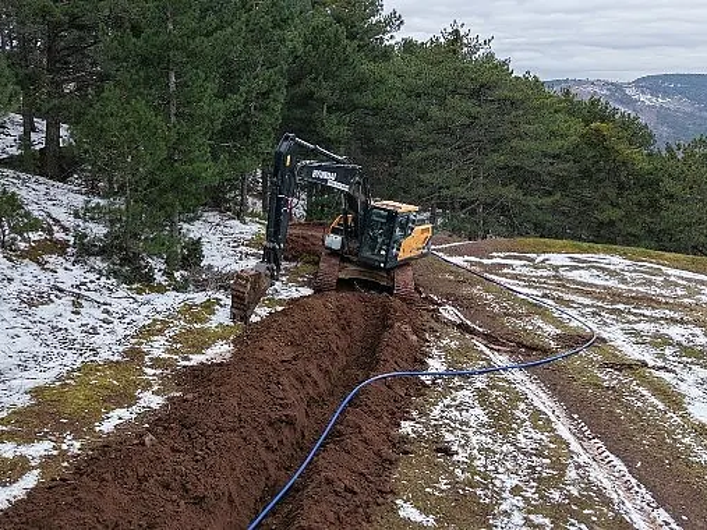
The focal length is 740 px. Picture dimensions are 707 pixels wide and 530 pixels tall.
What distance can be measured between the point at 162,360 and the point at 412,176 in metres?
22.5

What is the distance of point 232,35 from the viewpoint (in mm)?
15711

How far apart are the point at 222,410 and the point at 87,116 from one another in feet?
23.2

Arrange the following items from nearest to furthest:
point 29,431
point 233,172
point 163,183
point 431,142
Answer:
point 29,431 → point 163,183 → point 233,172 → point 431,142

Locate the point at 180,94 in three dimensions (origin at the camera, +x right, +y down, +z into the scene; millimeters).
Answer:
(-3526, -3483, 14883)

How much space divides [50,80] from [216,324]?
29.4ft

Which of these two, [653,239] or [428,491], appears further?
[653,239]

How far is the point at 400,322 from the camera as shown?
564 inches

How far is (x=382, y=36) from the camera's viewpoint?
114 feet

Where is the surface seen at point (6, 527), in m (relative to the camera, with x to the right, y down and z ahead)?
(-3.19, 2.41, 6.62)

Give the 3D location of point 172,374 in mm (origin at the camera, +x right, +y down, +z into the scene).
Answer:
(-2696, 1628, 10849)

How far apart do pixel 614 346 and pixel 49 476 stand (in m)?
11.4

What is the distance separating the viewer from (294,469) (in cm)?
874

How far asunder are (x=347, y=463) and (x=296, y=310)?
560 centimetres

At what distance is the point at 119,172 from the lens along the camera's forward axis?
13.8 m

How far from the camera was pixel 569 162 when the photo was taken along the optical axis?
1373 inches

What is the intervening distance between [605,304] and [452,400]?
947cm

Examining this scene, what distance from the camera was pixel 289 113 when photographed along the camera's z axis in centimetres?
2631

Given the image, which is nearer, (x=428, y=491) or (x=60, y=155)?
(x=428, y=491)

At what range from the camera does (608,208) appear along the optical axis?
114 ft

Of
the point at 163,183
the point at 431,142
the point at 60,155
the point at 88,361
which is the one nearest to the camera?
the point at 88,361

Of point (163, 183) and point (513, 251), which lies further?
point (513, 251)

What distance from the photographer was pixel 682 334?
1671 cm
